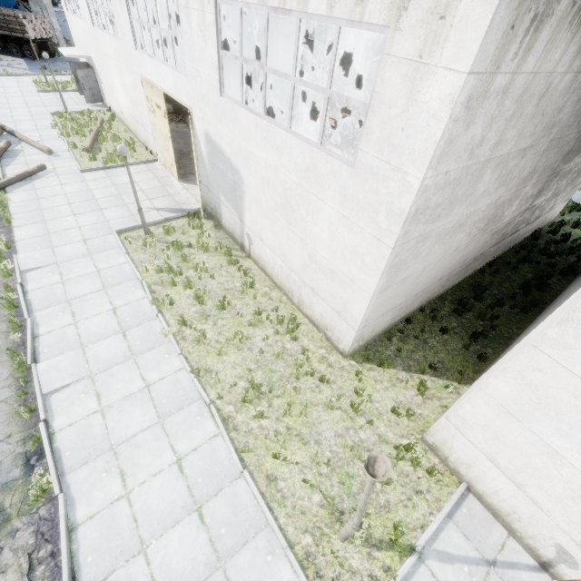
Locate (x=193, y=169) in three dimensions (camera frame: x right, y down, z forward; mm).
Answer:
(-5286, -6626, 15883)

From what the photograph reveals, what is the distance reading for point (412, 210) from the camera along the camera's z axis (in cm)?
511

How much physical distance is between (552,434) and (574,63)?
6.58m

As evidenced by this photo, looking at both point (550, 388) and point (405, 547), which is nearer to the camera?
point (550, 388)

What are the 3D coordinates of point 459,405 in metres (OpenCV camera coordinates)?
(3.31, 2.24, 5.67)

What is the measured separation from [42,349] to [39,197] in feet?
28.5

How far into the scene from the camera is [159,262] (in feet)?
34.3

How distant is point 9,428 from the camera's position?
20.6 ft

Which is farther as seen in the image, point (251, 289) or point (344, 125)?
point (344, 125)

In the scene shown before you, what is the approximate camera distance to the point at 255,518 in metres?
5.61

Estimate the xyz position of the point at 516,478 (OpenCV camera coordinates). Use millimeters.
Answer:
(4087, 3399, 5242)

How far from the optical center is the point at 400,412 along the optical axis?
741cm

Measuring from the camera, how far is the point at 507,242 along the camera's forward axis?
12.3 meters

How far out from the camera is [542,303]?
11.0 metres

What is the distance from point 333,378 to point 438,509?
344 cm

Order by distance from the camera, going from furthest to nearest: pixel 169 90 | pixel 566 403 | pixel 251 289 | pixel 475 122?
pixel 169 90
pixel 251 289
pixel 475 122
pixel 566 403

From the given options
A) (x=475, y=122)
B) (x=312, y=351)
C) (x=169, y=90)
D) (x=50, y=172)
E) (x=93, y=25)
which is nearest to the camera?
(x=475, y=122)

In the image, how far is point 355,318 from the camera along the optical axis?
287 inches

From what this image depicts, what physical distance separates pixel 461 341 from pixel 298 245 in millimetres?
6096

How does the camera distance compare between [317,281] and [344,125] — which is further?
[344,125]

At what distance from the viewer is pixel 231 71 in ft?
102

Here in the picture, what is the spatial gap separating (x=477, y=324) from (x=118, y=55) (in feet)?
69.1

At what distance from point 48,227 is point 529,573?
16875mm
